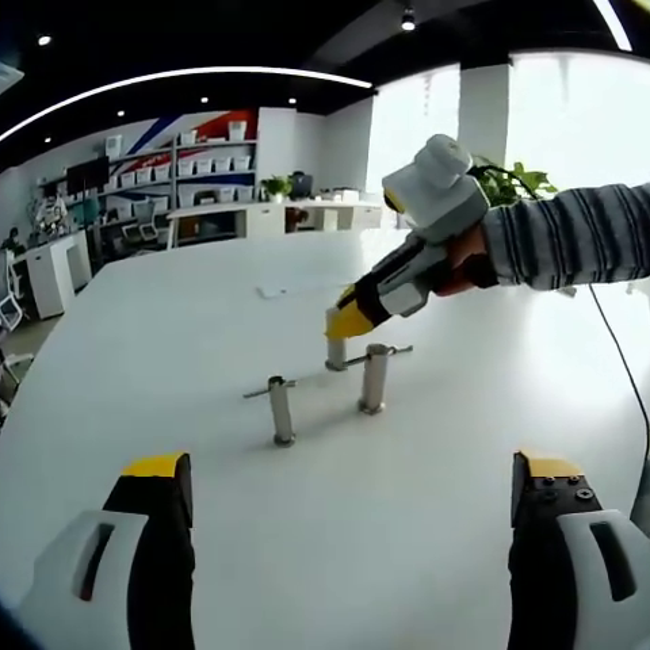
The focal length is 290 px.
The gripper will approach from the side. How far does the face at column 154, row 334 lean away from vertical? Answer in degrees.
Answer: 90
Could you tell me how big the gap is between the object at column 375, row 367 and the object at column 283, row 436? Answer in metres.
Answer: 0.07
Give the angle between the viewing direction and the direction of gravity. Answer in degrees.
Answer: 62
